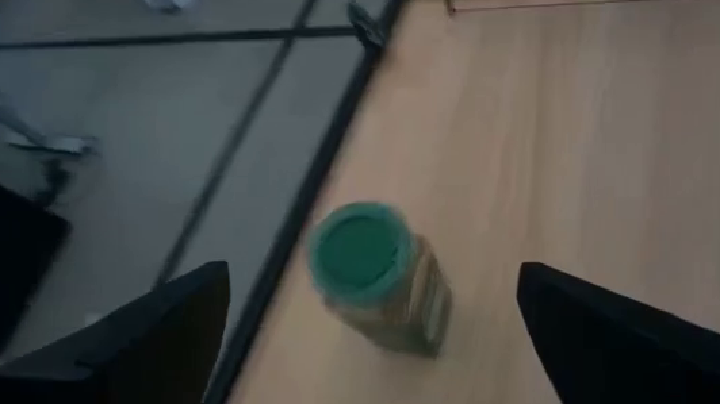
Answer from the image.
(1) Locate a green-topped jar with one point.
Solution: <371, 277>
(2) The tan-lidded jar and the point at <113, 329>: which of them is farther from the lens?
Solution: I can't find the tan-lidded jar in this picture.
